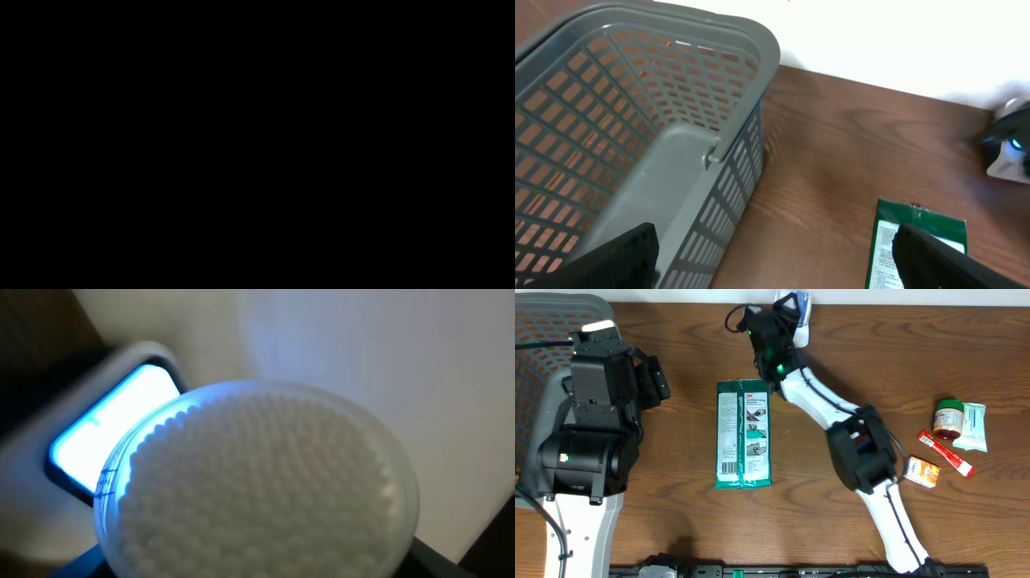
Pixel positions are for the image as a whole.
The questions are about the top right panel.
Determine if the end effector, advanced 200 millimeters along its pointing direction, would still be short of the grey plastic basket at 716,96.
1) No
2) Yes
2
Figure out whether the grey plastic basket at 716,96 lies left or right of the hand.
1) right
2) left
2
